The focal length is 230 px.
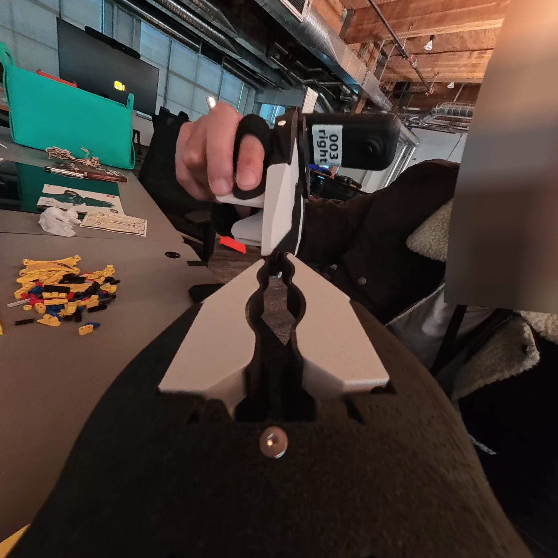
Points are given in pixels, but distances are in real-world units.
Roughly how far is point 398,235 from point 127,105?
137.5 cm

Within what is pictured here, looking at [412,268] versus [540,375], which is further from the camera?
[412,268]

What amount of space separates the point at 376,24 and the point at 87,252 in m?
5.28

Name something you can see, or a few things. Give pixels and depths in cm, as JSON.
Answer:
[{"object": "teal bag", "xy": [69, 121], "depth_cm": 96.1}, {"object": "booklet", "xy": [80, 199], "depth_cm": 66.8}, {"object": "grey table", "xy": [60, 392], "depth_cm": 24.6}]

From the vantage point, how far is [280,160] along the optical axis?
15.6cm

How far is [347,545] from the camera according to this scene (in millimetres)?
38

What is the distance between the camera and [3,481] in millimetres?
183

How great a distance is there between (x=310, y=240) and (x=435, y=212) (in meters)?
0.21

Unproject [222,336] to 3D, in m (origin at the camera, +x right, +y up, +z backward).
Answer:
(-0.019, -0.020, -0.080)

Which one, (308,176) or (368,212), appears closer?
(308,176)

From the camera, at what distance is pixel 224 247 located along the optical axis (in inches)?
97.78

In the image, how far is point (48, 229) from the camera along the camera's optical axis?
1.596ft

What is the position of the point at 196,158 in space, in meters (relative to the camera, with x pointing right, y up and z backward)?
(-0.064, 0.093, -0.182)

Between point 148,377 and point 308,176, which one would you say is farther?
point 308,176

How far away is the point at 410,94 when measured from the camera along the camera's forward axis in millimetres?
4943

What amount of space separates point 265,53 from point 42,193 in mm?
5976

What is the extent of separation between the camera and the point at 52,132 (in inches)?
37.51

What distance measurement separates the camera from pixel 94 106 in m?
0.98
